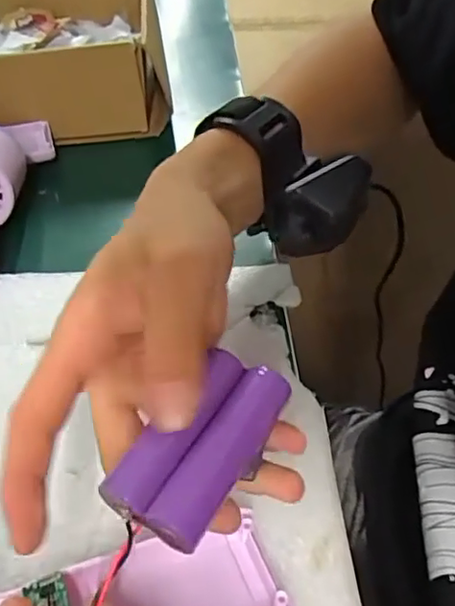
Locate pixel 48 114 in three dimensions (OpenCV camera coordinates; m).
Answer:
(-0.133, -0.140, 0.422)

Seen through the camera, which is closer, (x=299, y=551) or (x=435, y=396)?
(x=299, y=551)

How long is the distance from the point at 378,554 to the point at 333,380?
1.481ft

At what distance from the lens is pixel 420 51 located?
0.302 metres

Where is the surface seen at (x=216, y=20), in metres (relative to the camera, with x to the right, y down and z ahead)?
(-0.012, -0.295, 0.609)

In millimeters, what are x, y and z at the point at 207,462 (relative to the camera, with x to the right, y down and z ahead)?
(-7, 51, 189)

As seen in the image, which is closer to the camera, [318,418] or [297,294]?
[318,418]

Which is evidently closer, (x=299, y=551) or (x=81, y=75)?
(x=299, y=551)

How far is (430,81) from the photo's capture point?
0.983 ft

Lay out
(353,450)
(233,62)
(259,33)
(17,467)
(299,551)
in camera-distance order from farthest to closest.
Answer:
(259,33)
(233,62)
(353,450)
(299,551)
(17,467)

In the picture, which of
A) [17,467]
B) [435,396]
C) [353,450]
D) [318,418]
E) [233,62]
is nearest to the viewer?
[17,467]

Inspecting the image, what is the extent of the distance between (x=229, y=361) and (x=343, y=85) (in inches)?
7.46

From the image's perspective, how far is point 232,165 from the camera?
27.0cm

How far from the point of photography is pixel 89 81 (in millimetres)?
409

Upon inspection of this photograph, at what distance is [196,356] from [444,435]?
201 mm

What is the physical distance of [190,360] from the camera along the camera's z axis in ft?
0.638

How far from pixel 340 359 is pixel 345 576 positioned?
0.595m

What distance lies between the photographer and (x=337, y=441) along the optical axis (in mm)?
461

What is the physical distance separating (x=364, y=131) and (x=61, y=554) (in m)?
0.266

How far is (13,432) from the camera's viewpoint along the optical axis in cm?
18.4

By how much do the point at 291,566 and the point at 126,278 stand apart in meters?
0.127

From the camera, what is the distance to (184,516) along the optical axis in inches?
7.01

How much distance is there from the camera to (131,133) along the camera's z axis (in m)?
0.446
